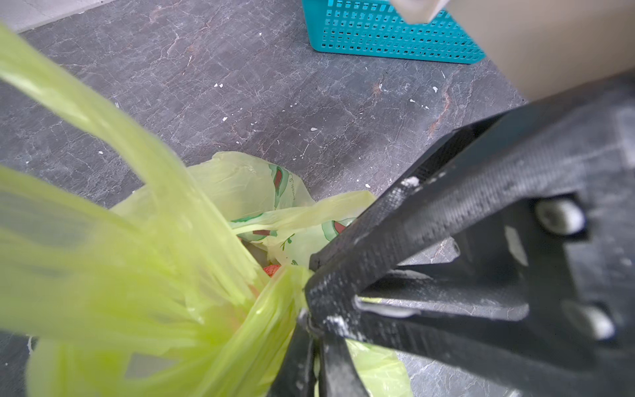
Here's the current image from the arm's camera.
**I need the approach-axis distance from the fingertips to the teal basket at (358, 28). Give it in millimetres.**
299

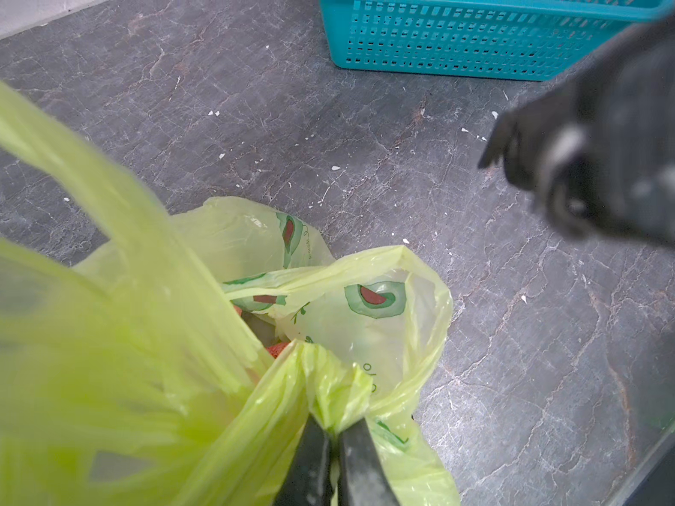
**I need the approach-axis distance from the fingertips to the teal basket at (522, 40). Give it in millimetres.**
294

